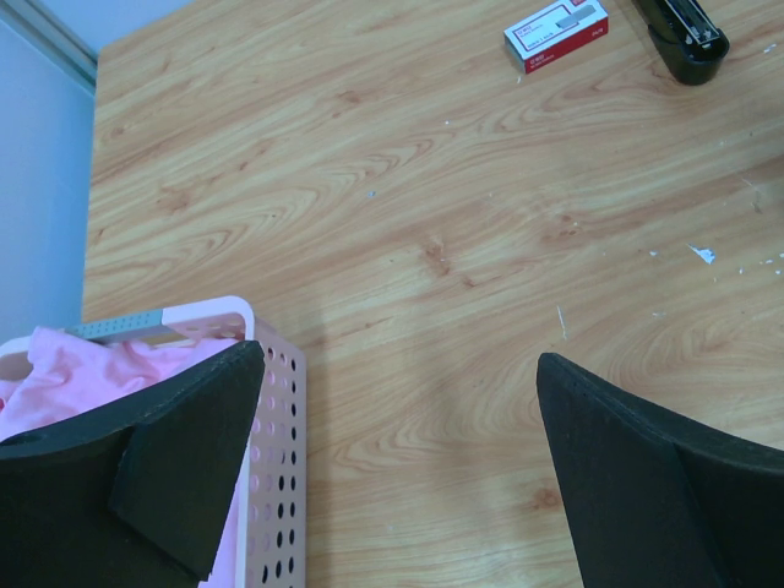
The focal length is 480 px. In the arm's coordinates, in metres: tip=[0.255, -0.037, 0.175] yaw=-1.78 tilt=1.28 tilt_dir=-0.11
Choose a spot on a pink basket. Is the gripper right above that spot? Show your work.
Pink basket: pixel (271, 484)
Where the gripper would land: (482, 428)
Error right in the picture ≈ -0.110 m
Error up in the picture ≈ -0.036 m
Picture right, in the arm's axes = (cos(yaw), sin(yaw)) = (cos(-1.78), sin(-1.78)) = (-0.208, -0.978)
Picture up, in the arm's axes = (-sin(yaw), cos(yaw)) = (0.978, -0.208)
Move = error right · picture right + error up · picture up = -0.110 · (-0.208, -0.978) + (-0.036) · (0.978, -0.208) = (-0.012, 0.115) m
Target = tip + move = (0.255, -0.037) + (-0.012, 0.115) = (0.243, 0.078) m
Distance to move = √((-0.012)² + 0.115²) = 0.116 m
Lined up (within 0.02 m)? 0.116 ≥ 0.02, so no
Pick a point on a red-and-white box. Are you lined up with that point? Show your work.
Red-and-white box: pixel (567, 25)
Where the gripper would land: (482, 428)
Error right in the picture ≈ 0.082 m
Error up in the picture ≈ 0.291 m
Picture right, in the arm's axes = (cos(yaw), sin(yaw)) = (cos(-1.78), sin(-1.78)) = (-0.208, -0.978)
Picture up, in the arm's axes = (-sin(yaw), cos(yaw)) = (0.978, -0.208)
Move = error right · picture right + error up · picture up = 0.082 · (-0.208, -0.978) + 0.291 · (0.978, -0.208) = (0.268, -0.141) m
Target = tip + move = (0.255, -0.037) + (0.268, -0.141) = (0.523, -0.178) m
Distance to move = √(0.268² + (-0.141)²) = 0.303 m
Lined up (within 0.02 m)? 0.303 ≥ 0.02, so no
